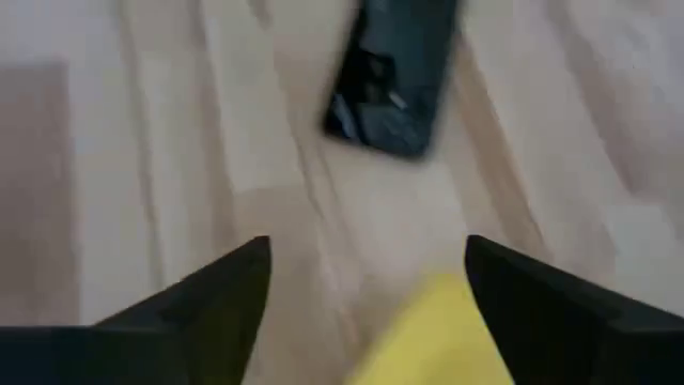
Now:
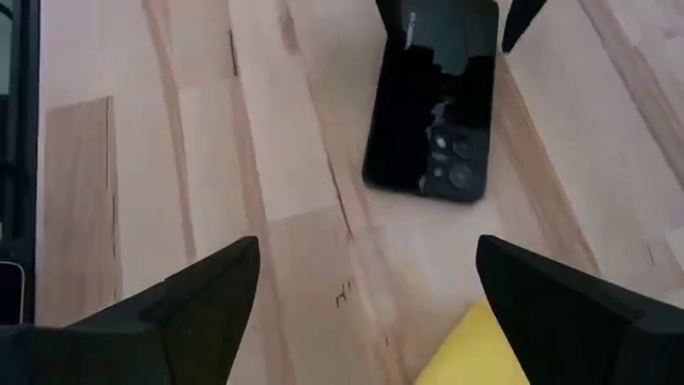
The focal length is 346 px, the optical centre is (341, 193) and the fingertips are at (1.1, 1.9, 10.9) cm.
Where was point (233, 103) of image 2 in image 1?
[200, 78]
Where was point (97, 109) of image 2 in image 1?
[51, 77]
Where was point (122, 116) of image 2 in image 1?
[79, 84]
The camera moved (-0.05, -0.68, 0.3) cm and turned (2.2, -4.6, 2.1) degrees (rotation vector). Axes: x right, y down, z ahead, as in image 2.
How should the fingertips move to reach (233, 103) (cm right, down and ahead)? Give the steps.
Same point in image 1: (200, 78)
Lens distortion: small
Without the rotation = (200, 78) rotated by (-2.2, 4.6, -2.1) degrees = (229, 100)
Shift in x = 229 − 233 = -4 px, too small to triangulate
Estimated depth ≈ 22.4 cm
Right of the camera = (x − centre x) × depth / focal length = (233 − 341) × 22.4 / 346 = -7.0 cm
Down from the camera = (y − centre y) × depth / focal length = (103 − 193) × 22.4 / 346 = -5.8 cm
Offset = (right, down, depth) − fingertips = (-7.0, -5.8, 22.4) − (1.1, 1.9, 10.9) = (-8.1, -7.7, 11.5) cm
Would the fingertips close on that exact spot? no
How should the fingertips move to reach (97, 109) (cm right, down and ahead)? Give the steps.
Same point in image 1: (51, 77)
Lens distortion: small
Without the rotation = (51, 77) rotated by (-2.2, 4.6, -2.1) degrees = (95, 107)
Shift in x = 95 − 97 = -2 px, too small to triangulate
Estimated depth ≈ 22.5 cm
Right of the camera ≈ -16.1 cm
Down from the camera ≈ -5.5 cm
Offset = (right, down, depth) − fingertips = (-16.1, -5.5, 22.5) − (1.1, 1.9, 10.9) = (-17.2, -7.4, 11.6) cm
Would the fingertips close on that exact spot? no
